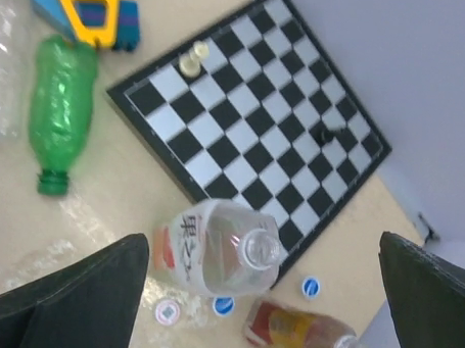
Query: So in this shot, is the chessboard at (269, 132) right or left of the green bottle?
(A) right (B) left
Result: A
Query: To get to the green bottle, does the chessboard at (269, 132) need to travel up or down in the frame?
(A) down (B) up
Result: B
